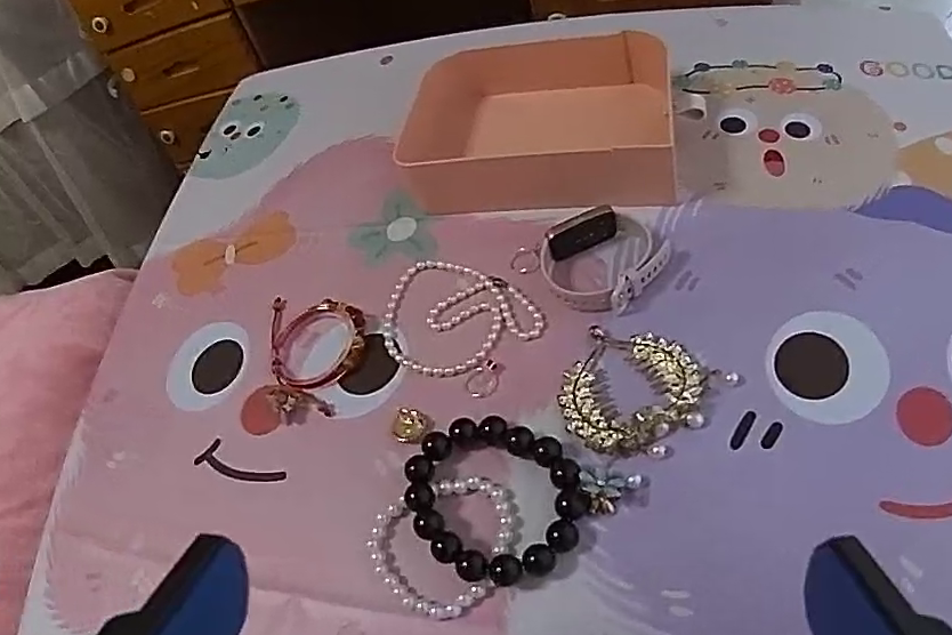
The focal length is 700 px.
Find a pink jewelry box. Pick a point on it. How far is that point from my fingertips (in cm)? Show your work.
Where the fingertips would meet: at (533, 533), depth ≈ 12.9 cm
Pink jewelry box: at (553, 123), depth ≈ 48.2 cm
Forward = object depth − fingertip depth = 48.2 − 12.9 = 35.3 cm
Right of the fingertips ≈ 1.7 cm
Down from the fingertips ≈ -19.1 cm
Straight-line distance = √(forward² + right² + down²) = √(35.3² + 1.7² + (-19.1)²) = 40.2 cm
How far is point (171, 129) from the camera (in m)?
1.25
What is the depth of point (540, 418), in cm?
35.7
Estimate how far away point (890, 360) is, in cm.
33.1
